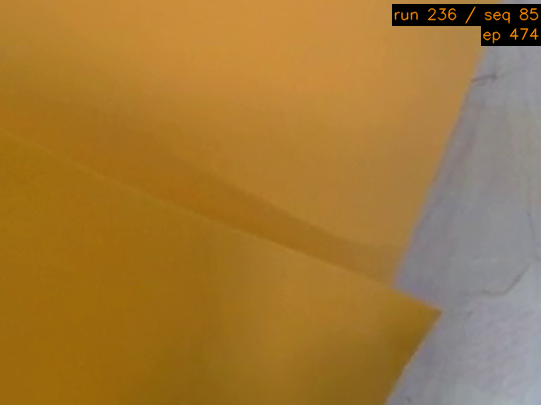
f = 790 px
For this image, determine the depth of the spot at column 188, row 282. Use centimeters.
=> Roughly 9.0 cm.
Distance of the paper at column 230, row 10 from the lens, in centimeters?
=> Around 9.1 cm.
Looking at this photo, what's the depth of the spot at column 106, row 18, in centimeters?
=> It's about 7.7 cm away.
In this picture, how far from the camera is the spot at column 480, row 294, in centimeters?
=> Estimated at 17.0 cm.
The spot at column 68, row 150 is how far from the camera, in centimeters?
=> It's roughly 7.7 cm from the lens.
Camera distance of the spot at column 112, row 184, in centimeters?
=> The depth is 7.9 cm.
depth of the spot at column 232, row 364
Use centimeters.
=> I'd estimate 9.8 cm.
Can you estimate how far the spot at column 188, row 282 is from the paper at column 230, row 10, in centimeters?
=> I'd say 3.2 cm.
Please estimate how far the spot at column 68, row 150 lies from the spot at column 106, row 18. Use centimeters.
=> Just about 1.4 cm.
